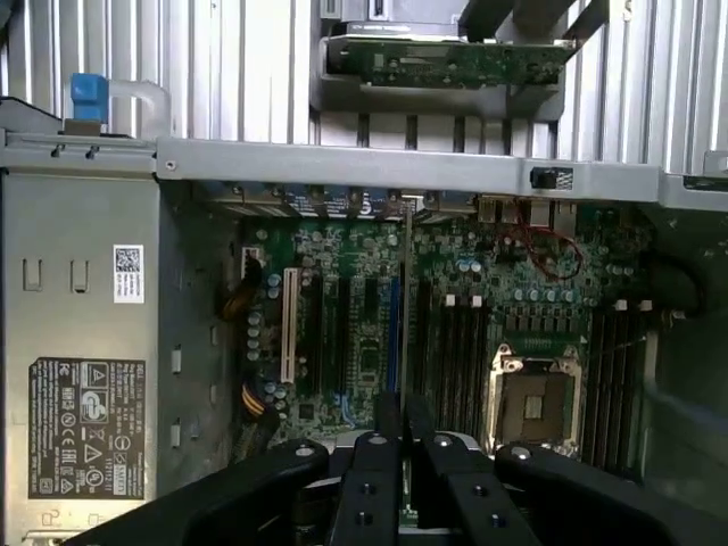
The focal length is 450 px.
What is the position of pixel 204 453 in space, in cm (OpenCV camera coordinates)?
(-10.0, 11.0, 27.9)

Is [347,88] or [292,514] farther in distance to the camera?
[347,88]

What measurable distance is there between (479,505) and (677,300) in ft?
1.110

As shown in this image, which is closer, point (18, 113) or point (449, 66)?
point (18, 113)

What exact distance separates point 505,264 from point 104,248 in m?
0.277

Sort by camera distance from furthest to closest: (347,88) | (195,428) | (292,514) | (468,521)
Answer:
(347,88)
(195,428)
(292,514)
(468,521)

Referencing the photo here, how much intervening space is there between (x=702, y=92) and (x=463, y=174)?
327mm

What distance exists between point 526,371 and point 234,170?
0.915 ft

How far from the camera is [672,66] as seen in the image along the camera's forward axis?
37.7cm

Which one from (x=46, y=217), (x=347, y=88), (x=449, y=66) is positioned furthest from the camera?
(x=347, y=88)

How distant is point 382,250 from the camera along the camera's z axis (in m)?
0.350

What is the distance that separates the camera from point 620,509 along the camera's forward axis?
0.264 ft

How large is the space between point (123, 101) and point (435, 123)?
0.248 meters

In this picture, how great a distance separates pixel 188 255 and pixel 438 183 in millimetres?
134

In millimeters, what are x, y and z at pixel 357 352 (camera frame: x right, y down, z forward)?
(-4, 58, 352)

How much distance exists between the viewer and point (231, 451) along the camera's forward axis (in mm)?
349

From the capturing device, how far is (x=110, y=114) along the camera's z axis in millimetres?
347

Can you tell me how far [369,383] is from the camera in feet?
1.161

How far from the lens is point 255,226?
13.53 inches

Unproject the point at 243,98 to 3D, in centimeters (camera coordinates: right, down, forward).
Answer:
(-9.5, -14.3, 35.4)

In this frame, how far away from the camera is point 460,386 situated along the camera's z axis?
14.01 inches

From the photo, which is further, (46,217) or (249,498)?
(46,217)

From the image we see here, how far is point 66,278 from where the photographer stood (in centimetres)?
19.4
